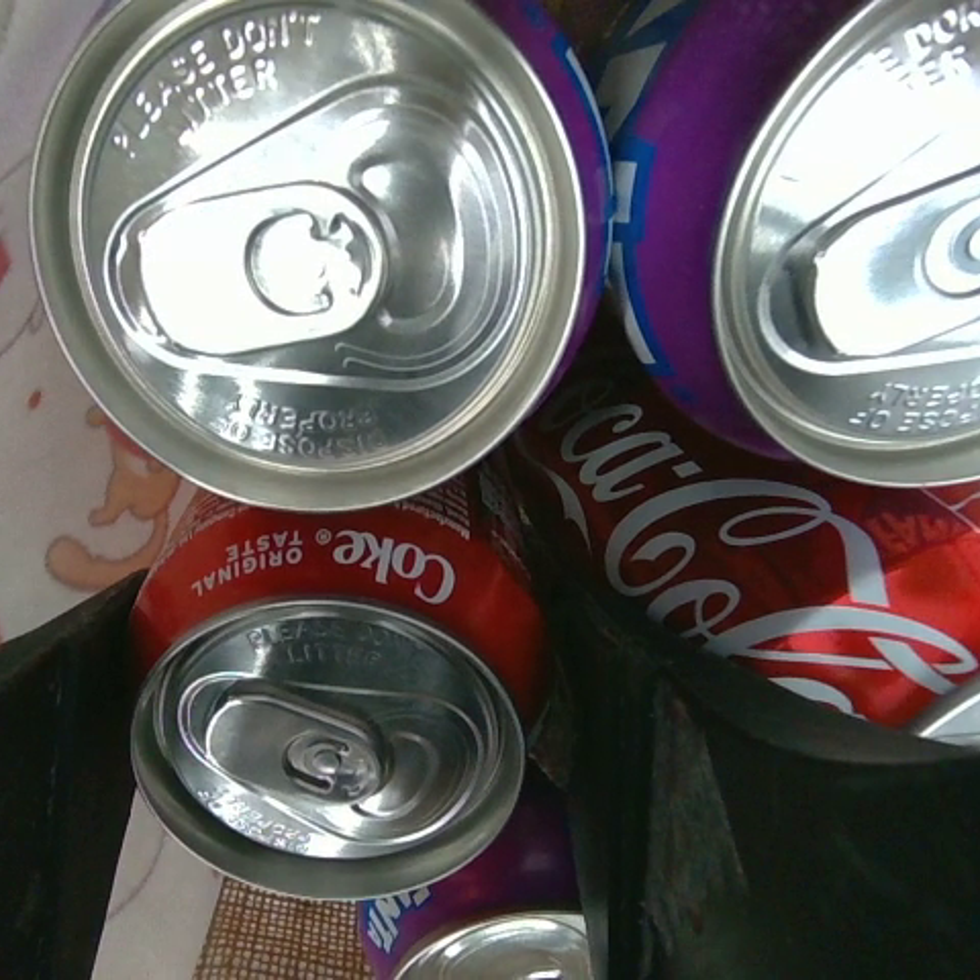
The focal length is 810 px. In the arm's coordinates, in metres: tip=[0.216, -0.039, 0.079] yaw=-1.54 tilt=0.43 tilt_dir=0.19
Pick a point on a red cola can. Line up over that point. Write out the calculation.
Red cola can: at (348, 664)
Going straight down, the gripper lands at: (358, 588)
Offset right in the picture ~ 0.003 m
Offset up in the picture ~ 0.016 m (as if seen from straight overhead; perspective puts the point's pixel below the landing spot)
Picture right, in the arm's axes = (cos(yaw), sin(yaw)) = (cos(-1.54), sin(-1.54)) = (0.031, -1.000)
Picture up, in the arm's axes = (-sin(yaw), cos(yaw)) = (1.000, 0.031)
Move = offset right * picture right + offset up * picture up = 0.003 * (0.031, -1.000) + 0.016 * (1.000, 0.031) = (0.016, -0.003) m
Goal = tip + move = (0.216, -0.039) + (0.016, -0.003) = (0.232, -0.042) m
Length of the move = sqrt(0.016**2 + (-0.003)**2) = 0.016 m
Lined up before moving (within 0.02 m)? 0.016 < 0.02, so yes
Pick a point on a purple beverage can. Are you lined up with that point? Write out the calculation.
Purple beverage can: at (503, 917)
Going straight down, the gripper lands at: (358, 588)
Offset right in the picture ~ 0.026 m
Offset up in the picture ~ -0.031 m
Picture right, in the arm's axes = (cos(yaw), sin(yaw)) = (cos(-1.54), sin(-1.54)) = (0.031, -1.000)
Picture up, in the arm's axes = (-sin(yaw), cos(yaw)) = (1.000, 0.031)
Move = offset right * picture right + offset up * picture up = 0.026 * (0.031, -1.000) + (-0.031) * (1.000, 0.031) = (-0.030, -0.027) m
Goal = tip + move = (0.216, -0.039) + (-0.030, -0.027) = (0.186, -0.066) m
Length of the move = sqrt((-0.030)**2 + (-0.027)**2) = 0.040 m
Lined up (within 0.02 m)? 0.040 >= 0.02, so no
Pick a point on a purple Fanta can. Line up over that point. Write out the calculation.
Purple Fanta can: at (693, 72)
Going straight down, the gripper lands at: (358, 588)
Offset right in the picture ~ 0.037 m
Offset up in the picture ~ 0.084 m
Picture right, in the arm's axes = (cos(yaw), sin(yaw)) = (cos(-1.54), sin(-1.54)) = (0.031, -1.000)
Picture up, in the arm's axes = (-sin(yaw), cos(yaw)) = (1.000, 0.031)
Move = offset right * picture right + offset up * picture up = 0.037 * (0.031, -1.000) + 0.084 * (1.000, 0.031) = (0.085, -0.034) m
Goal = tip + move = (0.216, -0.039) + (0.085, -0.034) = (0.301, -0.073) m
Length of the move = sqrt(0.085**2 + (-0.034)**2) = 0.092 m
Lined up before moving (within 0.02 m)? 0.092 >= 0.02, so no
